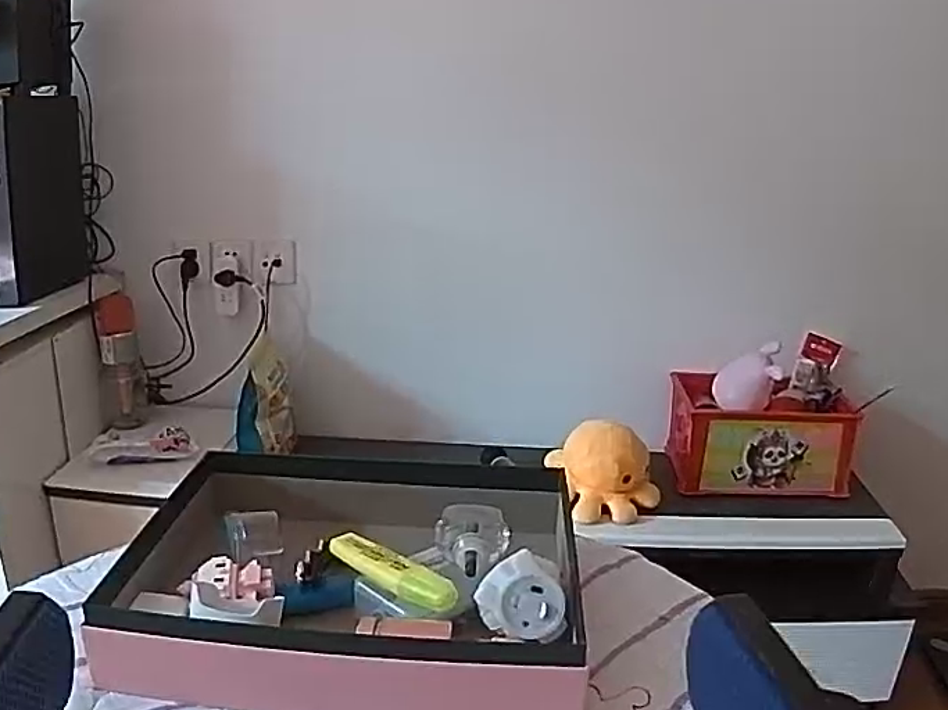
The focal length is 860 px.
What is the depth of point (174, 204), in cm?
165.0
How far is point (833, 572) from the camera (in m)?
1.295
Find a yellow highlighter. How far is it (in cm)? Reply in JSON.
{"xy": [386, 569], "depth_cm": 51.4}
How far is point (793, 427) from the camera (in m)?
1.360
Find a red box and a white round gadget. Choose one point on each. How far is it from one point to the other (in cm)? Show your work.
Red box: at (718, 451), depth ≈ 139.6 cm
White round gadget: at (525, 601), depth ≈ 47.4 cm
Offset in the image plane ≈ 50.9 cm
Depth offset = 139.6 - 47.4 = 92.2 cm
Distance = √(offset in the image plane² + depth offset²) = √(50.9² + 92.2²) = 105.3 cm
